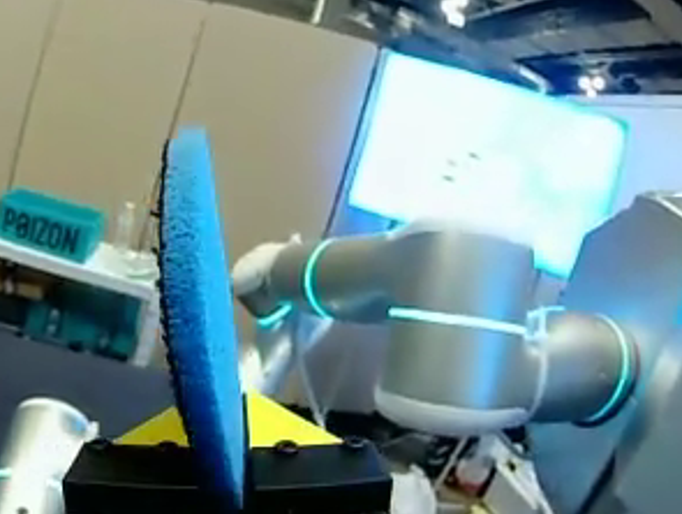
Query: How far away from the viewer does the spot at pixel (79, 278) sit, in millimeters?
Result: Close to 1585mm.
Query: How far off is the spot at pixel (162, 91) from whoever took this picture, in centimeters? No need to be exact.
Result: It's 203cm away.
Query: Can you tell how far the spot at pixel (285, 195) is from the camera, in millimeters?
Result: It's roughly 2171mm from the lens.
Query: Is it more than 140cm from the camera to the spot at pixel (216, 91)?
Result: Yes
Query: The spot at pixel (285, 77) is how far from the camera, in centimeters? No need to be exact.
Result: Estimated at 205cm.
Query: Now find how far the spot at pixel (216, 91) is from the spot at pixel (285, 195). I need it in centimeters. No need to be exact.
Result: I'd say 57cm.
